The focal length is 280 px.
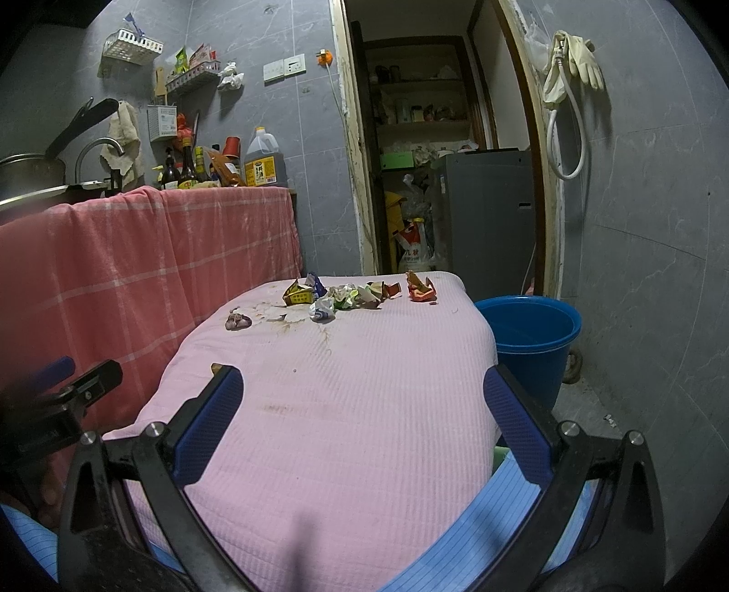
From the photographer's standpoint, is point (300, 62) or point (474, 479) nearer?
point (474, 479)

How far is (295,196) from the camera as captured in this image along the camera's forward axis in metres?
0.949

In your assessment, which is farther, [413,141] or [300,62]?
[413,141]

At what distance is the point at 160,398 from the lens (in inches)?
9.68

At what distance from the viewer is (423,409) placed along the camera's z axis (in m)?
0.217

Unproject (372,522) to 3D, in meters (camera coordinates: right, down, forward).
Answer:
(0.008, 0.143, 0.127)

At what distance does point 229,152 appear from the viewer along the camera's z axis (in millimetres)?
877

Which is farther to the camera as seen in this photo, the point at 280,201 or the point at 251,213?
the point at 280,201

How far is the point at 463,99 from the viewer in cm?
175.5

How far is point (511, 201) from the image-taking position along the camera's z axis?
1.164 meters

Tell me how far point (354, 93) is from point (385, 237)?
3.384ft

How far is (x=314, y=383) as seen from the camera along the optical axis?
256 mm

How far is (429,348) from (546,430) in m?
0.237

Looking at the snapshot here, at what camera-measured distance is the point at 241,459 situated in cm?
17.4

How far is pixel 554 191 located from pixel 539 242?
0.740 feet

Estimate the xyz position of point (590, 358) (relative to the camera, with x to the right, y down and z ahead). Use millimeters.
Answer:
(858, 257, 752)

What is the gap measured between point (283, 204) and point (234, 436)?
75.5cm

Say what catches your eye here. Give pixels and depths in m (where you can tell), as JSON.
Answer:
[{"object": "yellow wrapper", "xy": [299, 295], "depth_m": 0.487}, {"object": "orange scrap", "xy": [420, 288], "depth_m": 0.422}, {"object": "blue bucket", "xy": [531, 339]}, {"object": "doorway", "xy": [438, 160], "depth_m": 1.292}, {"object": "grey tiled wall", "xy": [638, 228]}]
